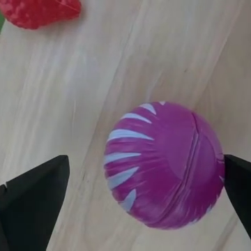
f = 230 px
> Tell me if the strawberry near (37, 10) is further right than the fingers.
no
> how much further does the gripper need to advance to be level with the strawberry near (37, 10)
approximately 0.5 inches
